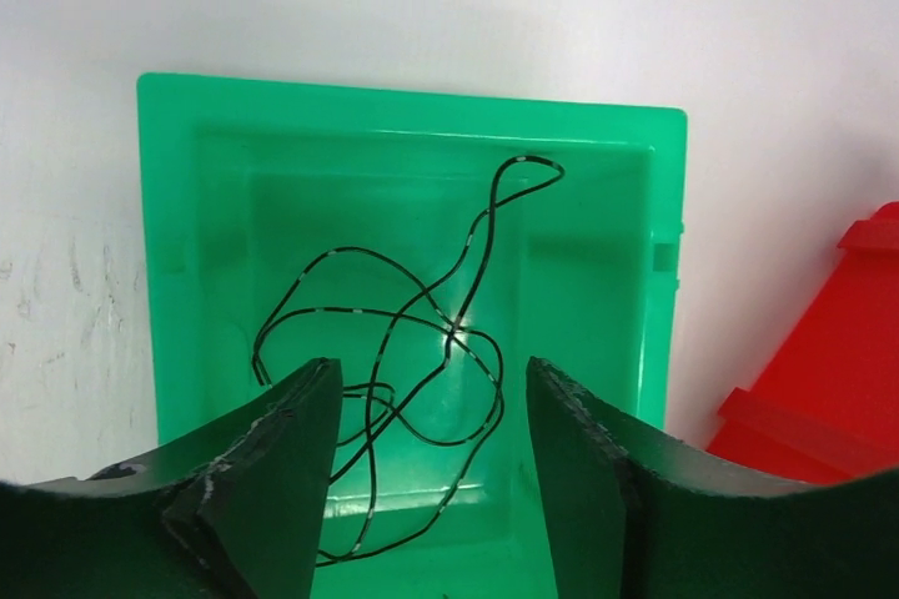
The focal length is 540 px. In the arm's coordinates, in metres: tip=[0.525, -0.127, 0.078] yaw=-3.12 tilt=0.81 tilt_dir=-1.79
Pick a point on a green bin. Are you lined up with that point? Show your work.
Green bin: at (292, 169)
Going straight down, the gripper lands at: (398, 344)
Offset right in the picture ≈ -0.037 m
Offset up in the picture ≈ 0.062 m
Picture right, in the arm's axes = (cos(yaw), sin(yaw)) = (cos(-3.12), sin(-3.12)) = (-1.000, -0.022)
Picture up, in the arm's axes = (-sin(yaw), cos(yaw)) = (0.022, -1.000)
Move = offset right × picture right + offset up × picture up = -0.037 × (-1.000, -0.022) + 0.062 × (0.022, -1.000) = (0.038, -0.061) m
New position = tip + move = (0.525, -0.127) + (0.038, -0.061) = (0.563, -0.188) m
Distance to move = √(0.038² + (-0.061)²) = 0.072 m
Lined up (within 0.02 m)? 0.072 ≥ 0.02, so no
